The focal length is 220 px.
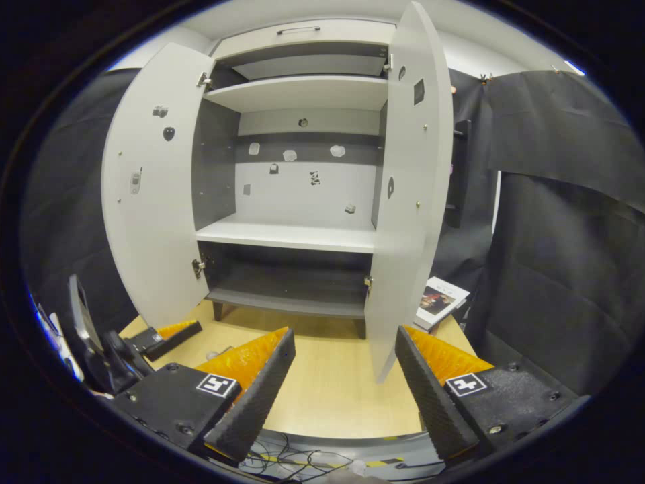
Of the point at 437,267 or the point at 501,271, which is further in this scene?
the point at 437,267

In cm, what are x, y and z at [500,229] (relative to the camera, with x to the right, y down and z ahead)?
(79.4, -7.1, 72.5)

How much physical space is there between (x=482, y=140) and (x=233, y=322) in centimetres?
136.4

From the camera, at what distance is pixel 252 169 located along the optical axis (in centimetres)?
63.8

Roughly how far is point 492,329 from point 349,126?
1.141 m

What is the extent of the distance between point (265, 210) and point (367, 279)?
42.0 cm

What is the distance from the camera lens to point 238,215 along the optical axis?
26.94 inches

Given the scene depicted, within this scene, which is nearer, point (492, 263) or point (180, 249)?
point (180, 249)

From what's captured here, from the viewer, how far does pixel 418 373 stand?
84mm

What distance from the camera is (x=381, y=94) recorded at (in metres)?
0.400

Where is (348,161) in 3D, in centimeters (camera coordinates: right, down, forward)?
(7.2, -26.7, 58.8)

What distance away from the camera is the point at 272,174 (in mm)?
637

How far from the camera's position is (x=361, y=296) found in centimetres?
58.6

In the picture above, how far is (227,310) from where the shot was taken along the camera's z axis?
709 mm

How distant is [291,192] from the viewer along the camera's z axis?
65.0 cm

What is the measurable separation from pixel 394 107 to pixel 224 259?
2.122ft

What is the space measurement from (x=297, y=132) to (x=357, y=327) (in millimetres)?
696

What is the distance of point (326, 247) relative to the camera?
0.441m

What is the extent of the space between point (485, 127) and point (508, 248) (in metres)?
0.667

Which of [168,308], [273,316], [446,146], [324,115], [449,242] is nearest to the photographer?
[446,146]

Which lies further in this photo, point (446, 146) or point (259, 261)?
point (259, 261)

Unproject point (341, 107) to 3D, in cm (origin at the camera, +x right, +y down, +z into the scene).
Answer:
(4.7, -46.2, 53.4)

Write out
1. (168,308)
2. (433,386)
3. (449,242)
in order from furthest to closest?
(449,242)
(168,308)
(433,386)
